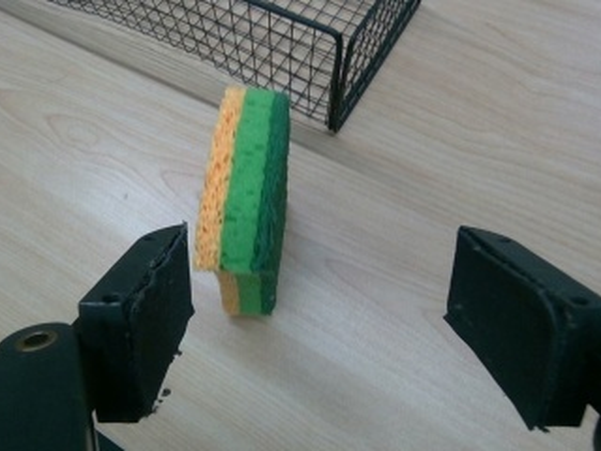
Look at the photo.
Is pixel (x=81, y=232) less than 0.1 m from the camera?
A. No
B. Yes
A
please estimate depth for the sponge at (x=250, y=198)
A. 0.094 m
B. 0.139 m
B
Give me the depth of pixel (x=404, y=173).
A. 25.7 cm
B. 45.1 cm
A
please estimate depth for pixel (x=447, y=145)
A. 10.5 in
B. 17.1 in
A
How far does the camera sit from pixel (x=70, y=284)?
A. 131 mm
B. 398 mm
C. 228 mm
C
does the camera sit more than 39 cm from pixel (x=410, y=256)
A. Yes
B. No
B
